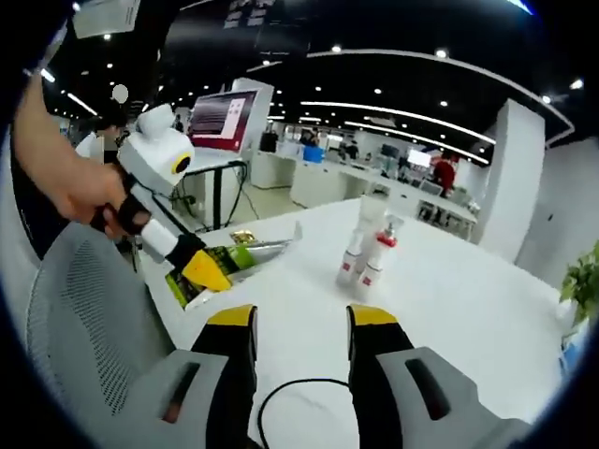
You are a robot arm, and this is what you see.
range to the surface at [260, 273]: 0.39 meters
3D distance between the surface at [430, 152] and the surface at [344, 189]: 3.45 meters
measured depth of the surface at [277, 58]: 0.44 meters
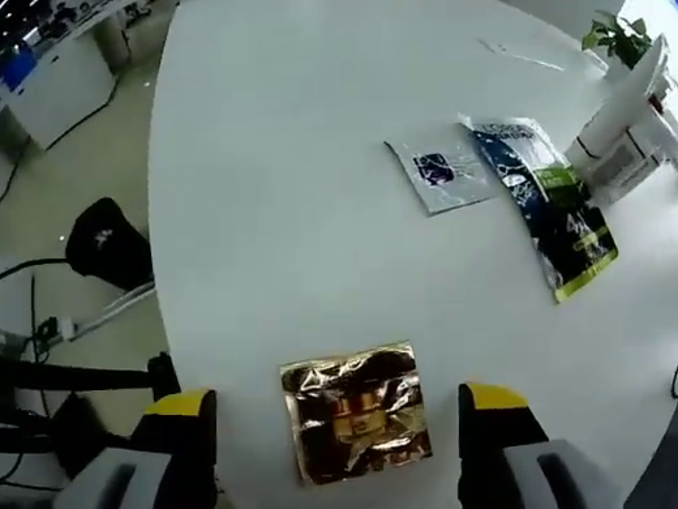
range to the white table at pixel [295, 196]: 0.16 meters
3D distance between the pale grey sachet at pixel [440, 170] and the dark blue-and-green packet at pixel [545, 200]: 0.09 meters
measured depth of the gold foil sachet at pixel [356, 413]: 0.11 meters
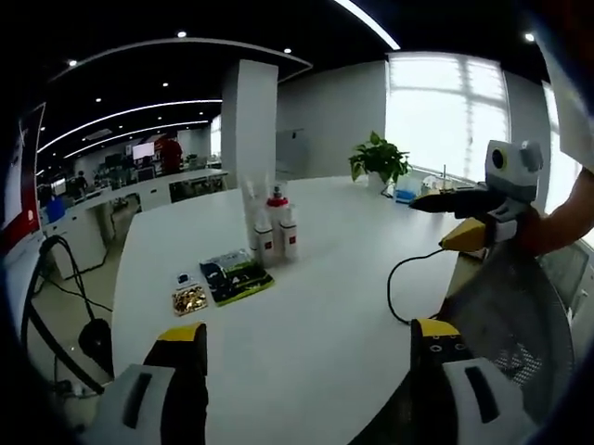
range to the small gold pack at pixel [189, 298]: 0.29 meters
3D distance between the green-black packet at pixel [236, 275] and the surface at [195, 135]: 6.89 meters
measured depth of the potted plant at pixel [379, 159]: 1.06 meters
